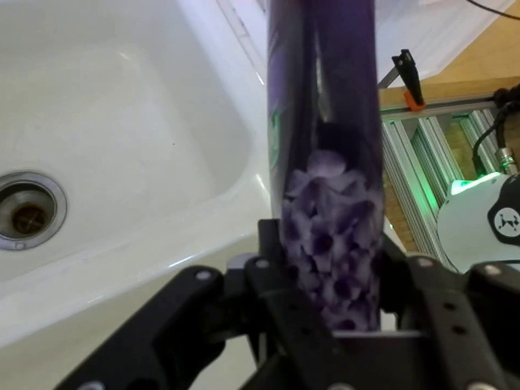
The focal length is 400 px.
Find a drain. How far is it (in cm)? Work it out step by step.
Location: (19, 210)
Endpoints: (20, 172), (20, 249)
Apparent span = 249 - 172 = 77 px
Physical span ≈ 10.8 cm
Depth = focal length · physical span / apparent span = 400 · 10.8 / 77 = 56.1 cm
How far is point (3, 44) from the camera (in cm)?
54.7
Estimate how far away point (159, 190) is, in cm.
58.8
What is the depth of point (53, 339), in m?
0.414
